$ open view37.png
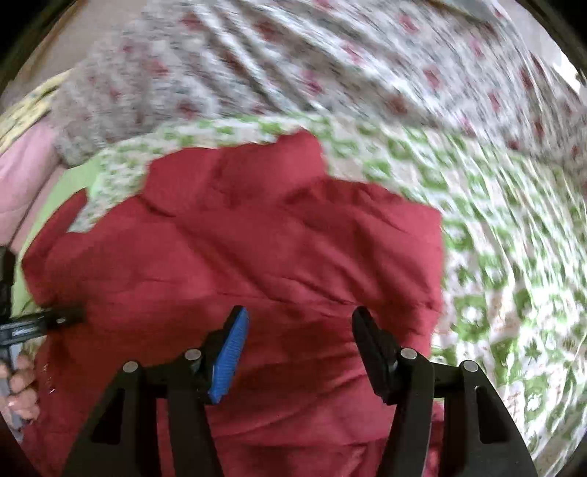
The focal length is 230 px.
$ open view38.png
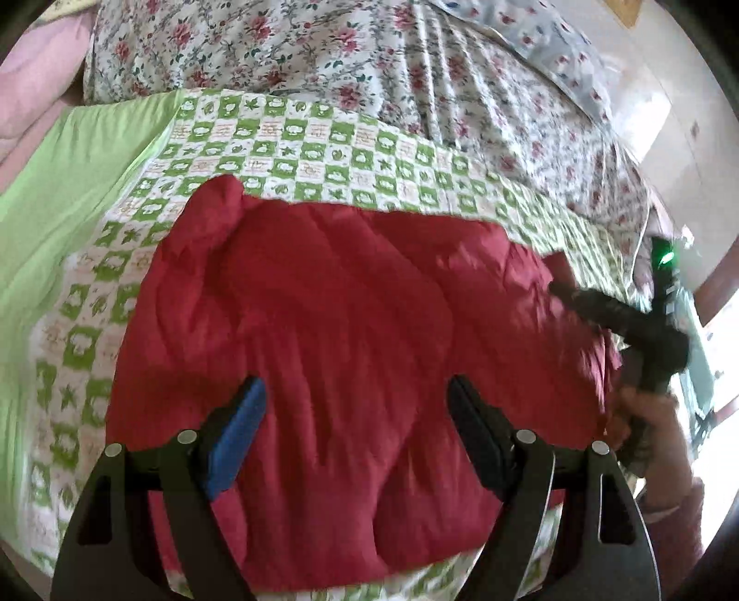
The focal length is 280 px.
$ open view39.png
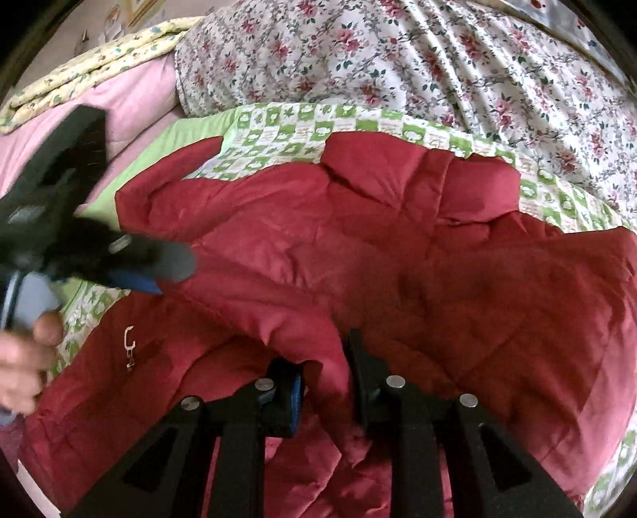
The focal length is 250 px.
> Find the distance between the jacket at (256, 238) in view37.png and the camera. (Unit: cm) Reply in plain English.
Close to 15.7 cm.
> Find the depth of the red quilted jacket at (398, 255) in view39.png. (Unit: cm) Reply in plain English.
About 20.6 cm.
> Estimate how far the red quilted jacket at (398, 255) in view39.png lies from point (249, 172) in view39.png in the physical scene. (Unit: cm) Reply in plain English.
It comes to 30.0 cm.
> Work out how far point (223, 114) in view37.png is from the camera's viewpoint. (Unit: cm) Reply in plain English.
I'd say 34.1 cm.
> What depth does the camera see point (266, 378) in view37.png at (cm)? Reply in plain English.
Somewhere near 11.6 cm.
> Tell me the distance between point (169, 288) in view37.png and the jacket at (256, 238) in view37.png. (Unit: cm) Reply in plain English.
That's roughly 8.2 cm.
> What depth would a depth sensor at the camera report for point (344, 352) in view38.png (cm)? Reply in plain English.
Around 15.0 cm.
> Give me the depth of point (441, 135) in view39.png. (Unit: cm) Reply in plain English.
The depth is 31.8 cm.
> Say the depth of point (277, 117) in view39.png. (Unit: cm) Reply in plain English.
The camera is 42.8 cm from point (277, 117) in view39.png.
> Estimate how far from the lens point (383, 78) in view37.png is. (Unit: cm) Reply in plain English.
26.3 cm, roughly.
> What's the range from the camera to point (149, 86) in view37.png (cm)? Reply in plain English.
27.1 cm or so.
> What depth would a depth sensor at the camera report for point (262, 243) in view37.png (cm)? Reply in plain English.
Point (262, 243) in view37.png sits about 15.5 cm away.
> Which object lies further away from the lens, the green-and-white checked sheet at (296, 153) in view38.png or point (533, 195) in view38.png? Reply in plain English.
The farther one is point (533, 195) in view38.png.
